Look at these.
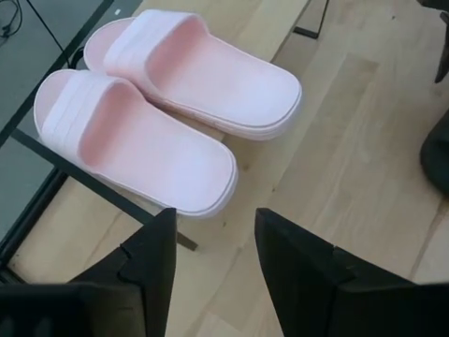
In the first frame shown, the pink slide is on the left.
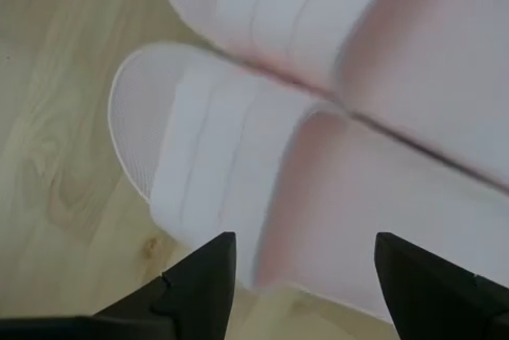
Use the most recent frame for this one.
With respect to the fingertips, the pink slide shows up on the right side of the frame.
